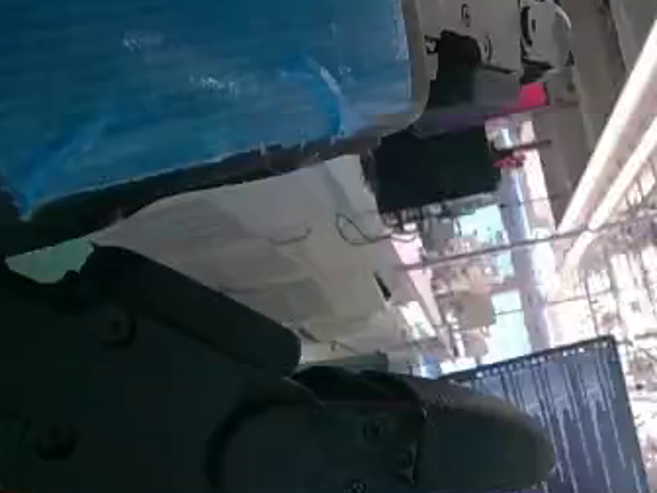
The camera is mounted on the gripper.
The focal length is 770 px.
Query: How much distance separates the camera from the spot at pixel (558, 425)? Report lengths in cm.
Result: 142.7 centimeters
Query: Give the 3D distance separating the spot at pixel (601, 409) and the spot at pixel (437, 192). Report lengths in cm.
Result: 92.7 centimeters
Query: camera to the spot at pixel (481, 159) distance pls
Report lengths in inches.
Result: 85.5 inches
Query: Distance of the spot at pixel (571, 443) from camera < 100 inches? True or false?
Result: true
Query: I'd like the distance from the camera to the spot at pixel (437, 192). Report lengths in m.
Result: 2.187 meters
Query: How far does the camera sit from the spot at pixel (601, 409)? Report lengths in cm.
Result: 141.6 centimeters
